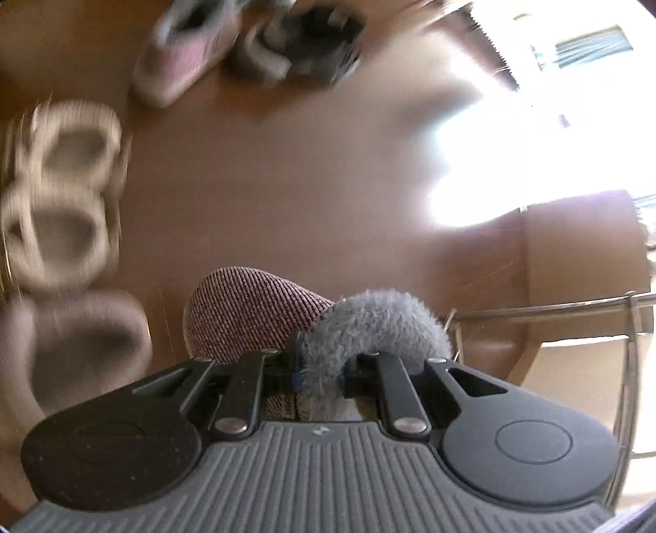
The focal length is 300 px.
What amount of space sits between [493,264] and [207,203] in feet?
3.07

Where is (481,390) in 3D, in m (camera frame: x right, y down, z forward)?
(0.044, 0.035, 0.070)

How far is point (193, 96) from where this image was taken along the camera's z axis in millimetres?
367

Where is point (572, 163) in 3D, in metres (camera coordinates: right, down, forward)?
(3.168, -1.248, 2.722)

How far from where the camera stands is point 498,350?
3.054 ft

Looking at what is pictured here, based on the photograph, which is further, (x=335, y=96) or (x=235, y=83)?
(x=335, y=96)

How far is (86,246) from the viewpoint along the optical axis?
217mm

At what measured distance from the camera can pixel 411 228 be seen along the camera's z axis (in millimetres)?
642

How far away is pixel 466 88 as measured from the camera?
1077 mm

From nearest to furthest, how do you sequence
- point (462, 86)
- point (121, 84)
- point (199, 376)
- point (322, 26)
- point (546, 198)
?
1. point (199, 376)
2. point (121, 84)
3. point (322, 26)
4. point (462, 86)
5. point (546, 198)

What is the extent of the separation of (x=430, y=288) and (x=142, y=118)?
2.096 feet

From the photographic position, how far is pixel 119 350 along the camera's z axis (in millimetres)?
220

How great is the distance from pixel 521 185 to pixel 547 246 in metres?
0.36

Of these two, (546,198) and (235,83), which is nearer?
(235,83)

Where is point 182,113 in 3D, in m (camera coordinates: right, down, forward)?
(-0.189, -0.205, 0.356)

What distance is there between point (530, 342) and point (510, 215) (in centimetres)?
63.0

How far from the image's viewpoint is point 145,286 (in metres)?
0.31

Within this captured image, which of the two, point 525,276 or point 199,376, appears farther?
point 525,276

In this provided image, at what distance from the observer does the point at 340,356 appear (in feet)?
0.33

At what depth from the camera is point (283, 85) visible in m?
0.47

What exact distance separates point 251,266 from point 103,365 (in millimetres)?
235

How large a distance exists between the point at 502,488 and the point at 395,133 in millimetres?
717

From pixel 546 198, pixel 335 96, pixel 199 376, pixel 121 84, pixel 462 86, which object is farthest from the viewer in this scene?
pixel 546 198
